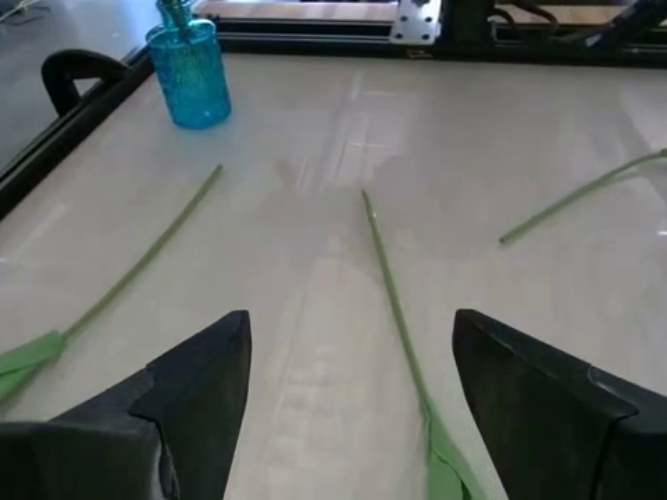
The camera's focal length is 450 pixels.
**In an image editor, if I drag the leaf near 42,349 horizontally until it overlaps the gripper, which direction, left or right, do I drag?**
right

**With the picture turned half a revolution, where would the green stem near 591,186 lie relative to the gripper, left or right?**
left

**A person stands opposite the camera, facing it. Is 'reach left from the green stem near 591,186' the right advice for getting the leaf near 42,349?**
no

